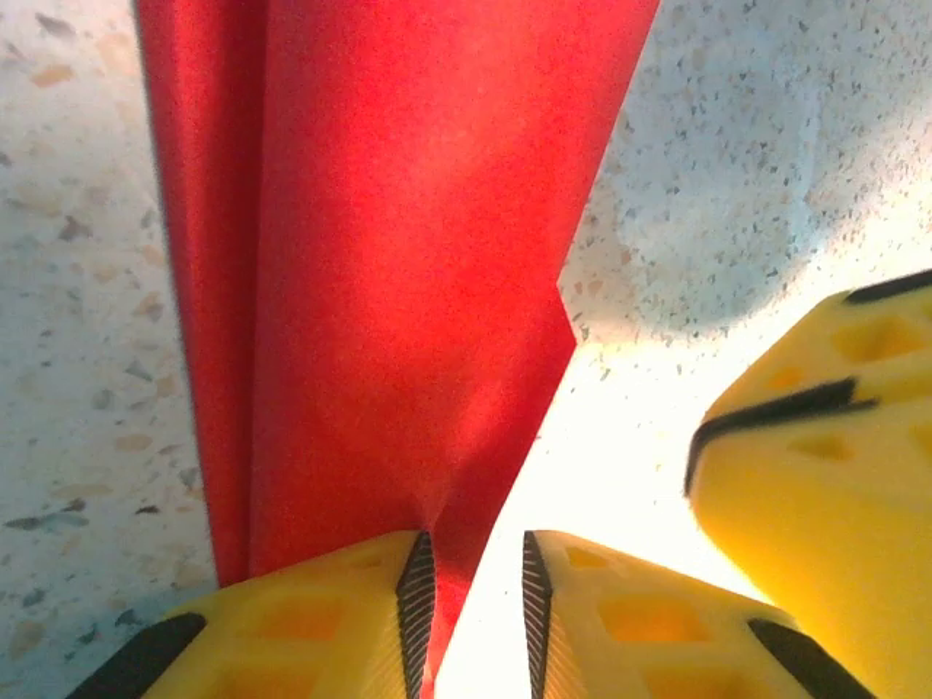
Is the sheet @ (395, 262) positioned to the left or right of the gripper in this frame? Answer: left
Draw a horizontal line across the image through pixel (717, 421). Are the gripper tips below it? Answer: yes
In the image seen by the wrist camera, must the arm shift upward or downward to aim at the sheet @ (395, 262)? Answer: up
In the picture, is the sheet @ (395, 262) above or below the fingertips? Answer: above
